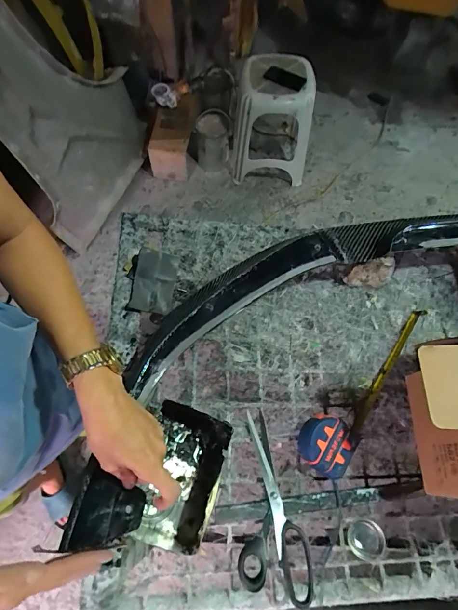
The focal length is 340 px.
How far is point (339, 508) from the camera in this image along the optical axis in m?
0.496

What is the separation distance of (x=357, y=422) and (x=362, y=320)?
0.635ft

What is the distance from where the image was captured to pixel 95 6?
1.503 metres

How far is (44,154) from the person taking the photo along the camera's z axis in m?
1.771

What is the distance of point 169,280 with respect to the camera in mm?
604

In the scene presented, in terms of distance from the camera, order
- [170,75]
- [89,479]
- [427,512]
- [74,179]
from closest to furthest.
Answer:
[89,479] < [427,512] < [170,75] < [74,179]

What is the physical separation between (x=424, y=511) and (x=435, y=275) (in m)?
0.428

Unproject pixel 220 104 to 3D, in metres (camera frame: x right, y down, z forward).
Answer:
(-0.050, -1.186, 1.999)

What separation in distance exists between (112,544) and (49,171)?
6.371ft

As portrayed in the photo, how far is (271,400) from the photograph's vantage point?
55.7cm

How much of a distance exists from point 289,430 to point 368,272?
0.316m

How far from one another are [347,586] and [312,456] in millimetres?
182

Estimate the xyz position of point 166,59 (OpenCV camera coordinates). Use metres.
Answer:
(-0.275, -1.078, 1.484)

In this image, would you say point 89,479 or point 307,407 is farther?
point 307,407

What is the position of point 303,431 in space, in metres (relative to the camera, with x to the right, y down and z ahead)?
(0.113, 0.193, 0.513)

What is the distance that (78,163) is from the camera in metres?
1.816

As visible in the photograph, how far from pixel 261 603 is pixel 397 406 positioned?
355 mm

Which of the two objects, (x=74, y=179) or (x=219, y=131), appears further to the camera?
(x=74, y=179)

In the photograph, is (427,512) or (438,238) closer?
(427,512)

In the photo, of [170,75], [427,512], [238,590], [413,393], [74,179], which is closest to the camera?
[238,590]

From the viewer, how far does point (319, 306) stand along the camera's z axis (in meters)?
0.631

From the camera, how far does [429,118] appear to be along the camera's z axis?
88.94 inches

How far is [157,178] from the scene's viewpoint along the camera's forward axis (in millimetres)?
1805
